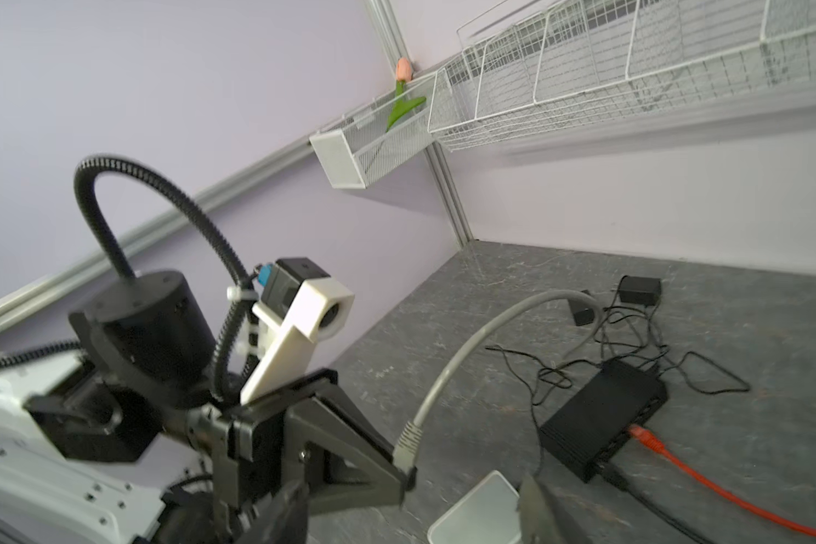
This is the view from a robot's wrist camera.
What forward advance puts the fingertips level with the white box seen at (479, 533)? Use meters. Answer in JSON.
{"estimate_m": 0.173}
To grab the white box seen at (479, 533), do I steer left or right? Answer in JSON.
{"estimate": "right"}
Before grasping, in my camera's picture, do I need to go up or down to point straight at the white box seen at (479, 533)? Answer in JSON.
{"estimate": "down"}
